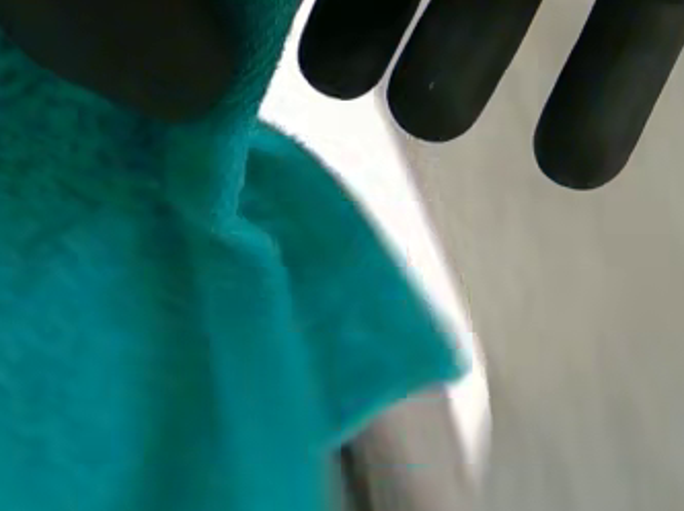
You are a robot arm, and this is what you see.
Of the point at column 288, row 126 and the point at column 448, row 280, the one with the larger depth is the point at column 448, row 280.
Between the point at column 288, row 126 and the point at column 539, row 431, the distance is 0.380 m.
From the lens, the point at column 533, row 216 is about 0.663 m away.
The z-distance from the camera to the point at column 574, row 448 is 0.717 m.
